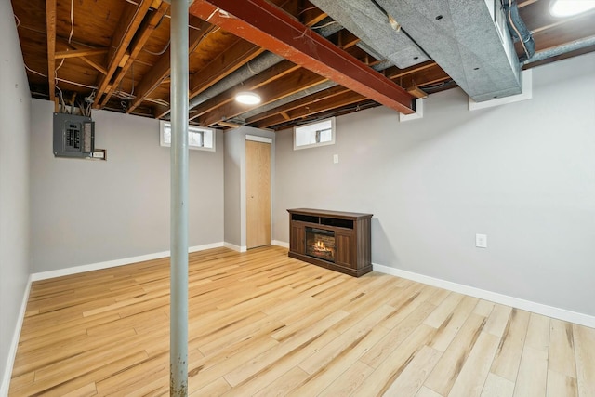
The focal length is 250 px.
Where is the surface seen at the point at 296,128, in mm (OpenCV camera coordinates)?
(-27, -1336, 4785)

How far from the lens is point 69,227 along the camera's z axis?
353 cm

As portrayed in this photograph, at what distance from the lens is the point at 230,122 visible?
4332 mm

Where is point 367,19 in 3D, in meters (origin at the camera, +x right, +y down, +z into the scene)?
(0.44, -1.11, 1.55)

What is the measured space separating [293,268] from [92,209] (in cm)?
310

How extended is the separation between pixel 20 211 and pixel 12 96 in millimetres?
1099

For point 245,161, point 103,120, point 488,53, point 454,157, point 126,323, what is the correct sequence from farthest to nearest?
point 245,161
point 103,120
point 454,157
point 126,323
point 488,53

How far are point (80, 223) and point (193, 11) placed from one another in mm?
3624

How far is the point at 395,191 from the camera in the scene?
135 inches

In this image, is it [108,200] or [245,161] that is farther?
[245,161]

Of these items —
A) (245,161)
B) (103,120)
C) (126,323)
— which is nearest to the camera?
(126,323)

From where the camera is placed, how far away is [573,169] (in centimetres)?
225

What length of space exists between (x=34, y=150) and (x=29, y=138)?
33 centimetres

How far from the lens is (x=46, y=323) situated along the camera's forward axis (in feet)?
7.34

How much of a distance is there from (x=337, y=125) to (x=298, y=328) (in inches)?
121

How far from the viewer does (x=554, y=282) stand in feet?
7.69

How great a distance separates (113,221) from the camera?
12.7 ft

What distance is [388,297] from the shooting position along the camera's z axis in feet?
9.08

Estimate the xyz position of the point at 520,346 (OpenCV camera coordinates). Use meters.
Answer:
(1.71, 1.14, 1.92)

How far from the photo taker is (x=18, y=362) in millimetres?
1735

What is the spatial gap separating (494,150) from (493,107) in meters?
0.45

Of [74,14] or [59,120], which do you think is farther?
[59,120]

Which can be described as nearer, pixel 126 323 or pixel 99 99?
pixel 126 323
